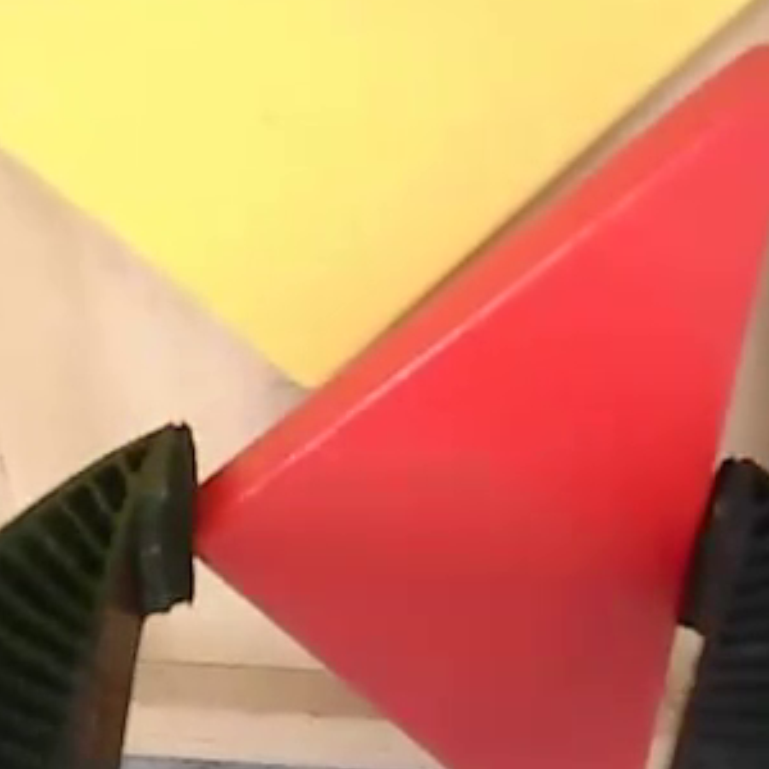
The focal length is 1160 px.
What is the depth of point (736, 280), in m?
0.111
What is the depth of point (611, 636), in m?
0.128
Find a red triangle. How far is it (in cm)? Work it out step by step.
Position in the image: (490, 619)
Endpoints: (320, 389), (710, 480)
Apparent span = √((710 - 320)² + (480 - 389)²) = 400 px
Actual span ≈ 4.1 cm
Distance from the camera = focal length · actual span / apparent span = 1160 · 4.1 / 400 = 11.9 cm
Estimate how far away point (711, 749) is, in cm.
8.6
